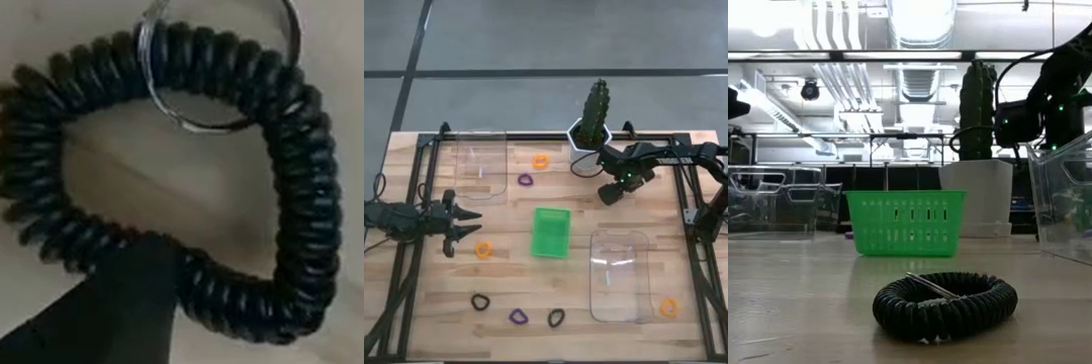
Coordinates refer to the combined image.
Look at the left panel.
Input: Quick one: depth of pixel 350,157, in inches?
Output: 4 in
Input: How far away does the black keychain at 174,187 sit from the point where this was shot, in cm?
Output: 11 cm
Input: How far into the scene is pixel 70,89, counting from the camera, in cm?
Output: 10 cm
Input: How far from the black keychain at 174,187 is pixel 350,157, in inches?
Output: 1 in
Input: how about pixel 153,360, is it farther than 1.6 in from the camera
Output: Yes
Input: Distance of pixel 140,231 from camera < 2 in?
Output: No
